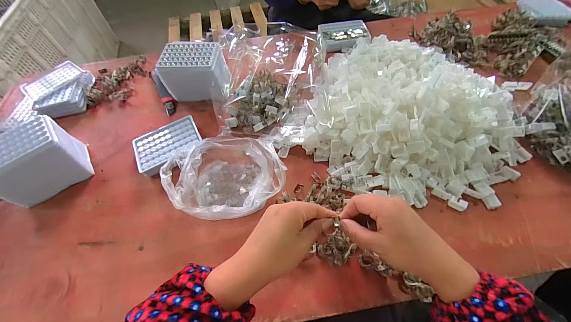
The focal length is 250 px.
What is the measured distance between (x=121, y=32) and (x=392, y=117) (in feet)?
6.829

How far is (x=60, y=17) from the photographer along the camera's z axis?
1170 mm

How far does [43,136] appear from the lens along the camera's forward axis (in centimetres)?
44.7

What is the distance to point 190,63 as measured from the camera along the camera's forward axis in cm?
53.5

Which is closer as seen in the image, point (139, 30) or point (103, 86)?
point (103, 86)

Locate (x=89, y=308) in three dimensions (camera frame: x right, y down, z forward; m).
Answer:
(-0.299, 0.224, 0.379)

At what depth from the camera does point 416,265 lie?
261 mm

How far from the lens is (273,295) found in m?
0.375

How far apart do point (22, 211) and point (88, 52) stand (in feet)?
4.001

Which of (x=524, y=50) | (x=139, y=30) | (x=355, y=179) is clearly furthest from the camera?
(x=139, y=30)

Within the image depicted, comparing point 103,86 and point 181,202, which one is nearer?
point 181,202

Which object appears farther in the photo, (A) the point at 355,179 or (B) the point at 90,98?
(B) the point at 90,98

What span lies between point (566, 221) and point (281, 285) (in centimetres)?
48.0

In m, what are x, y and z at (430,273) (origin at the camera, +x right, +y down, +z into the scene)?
(0.149, 0.115, 0.257)

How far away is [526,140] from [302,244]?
0.514 meters

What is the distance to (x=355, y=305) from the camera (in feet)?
1.191

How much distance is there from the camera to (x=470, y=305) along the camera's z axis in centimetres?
23.6

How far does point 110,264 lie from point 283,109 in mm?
423

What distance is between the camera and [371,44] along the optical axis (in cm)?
62.8

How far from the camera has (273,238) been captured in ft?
0.885

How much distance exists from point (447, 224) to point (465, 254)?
0.165ft

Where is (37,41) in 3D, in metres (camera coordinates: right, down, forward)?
(-1.005, -0.481, 1.008)

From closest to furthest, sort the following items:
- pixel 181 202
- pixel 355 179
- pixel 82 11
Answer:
pixel 181 202 < pixel 355 179 < pixel 82 11
